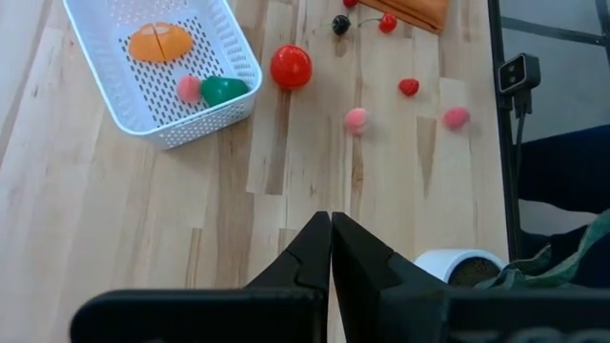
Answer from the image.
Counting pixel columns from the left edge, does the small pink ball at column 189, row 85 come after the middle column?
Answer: no
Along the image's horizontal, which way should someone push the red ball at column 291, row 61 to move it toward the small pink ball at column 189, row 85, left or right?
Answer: left
